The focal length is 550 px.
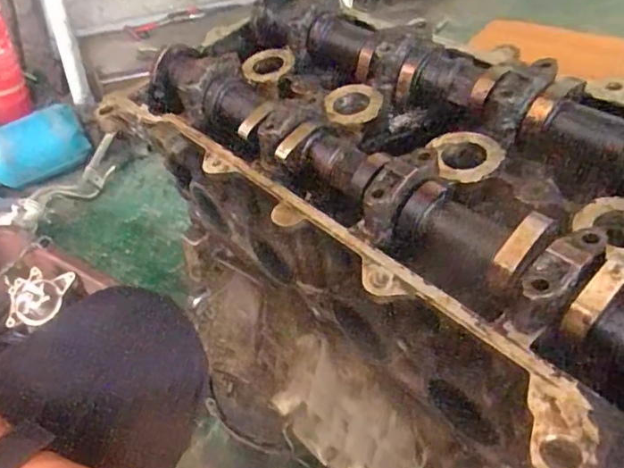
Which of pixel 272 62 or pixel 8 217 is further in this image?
pixel 8 217

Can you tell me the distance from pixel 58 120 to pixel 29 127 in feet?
0.192

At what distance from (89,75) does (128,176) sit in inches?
11.06

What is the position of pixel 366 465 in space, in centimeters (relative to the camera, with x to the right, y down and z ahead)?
(4.8, 21.6, 50.1)

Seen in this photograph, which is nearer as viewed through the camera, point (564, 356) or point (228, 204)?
point (564, 356)

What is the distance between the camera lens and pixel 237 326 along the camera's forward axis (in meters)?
0.586

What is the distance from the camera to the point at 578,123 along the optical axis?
318 millimetres

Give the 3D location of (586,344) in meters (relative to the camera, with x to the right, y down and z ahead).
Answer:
(0.107, 0.045, 0.229)

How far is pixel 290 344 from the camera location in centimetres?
54.8

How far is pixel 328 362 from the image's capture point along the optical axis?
1.702 feet

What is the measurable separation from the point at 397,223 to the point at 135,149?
3.507ft

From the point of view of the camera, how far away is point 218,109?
0.380 meters

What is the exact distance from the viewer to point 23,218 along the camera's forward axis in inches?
38.94

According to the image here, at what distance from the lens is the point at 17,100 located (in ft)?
4.452

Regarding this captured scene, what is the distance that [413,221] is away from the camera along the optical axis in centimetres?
28.7

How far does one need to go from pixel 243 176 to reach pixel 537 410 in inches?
8.13

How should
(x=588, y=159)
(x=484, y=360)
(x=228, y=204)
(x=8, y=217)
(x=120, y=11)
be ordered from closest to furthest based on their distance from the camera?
(x=484, y=360)
(x=588, y=159)
(x=228, y=204)
(x=8, y=217)
(x=120, y=11)

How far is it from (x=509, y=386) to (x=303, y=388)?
0.330m

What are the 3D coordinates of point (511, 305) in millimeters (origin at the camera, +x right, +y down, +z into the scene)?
(84, 32, 248)

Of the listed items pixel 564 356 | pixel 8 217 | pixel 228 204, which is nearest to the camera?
pixel 564 356

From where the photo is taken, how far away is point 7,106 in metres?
1.360

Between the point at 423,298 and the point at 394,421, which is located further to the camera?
the point at 394,421

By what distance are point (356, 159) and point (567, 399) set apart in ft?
0.528
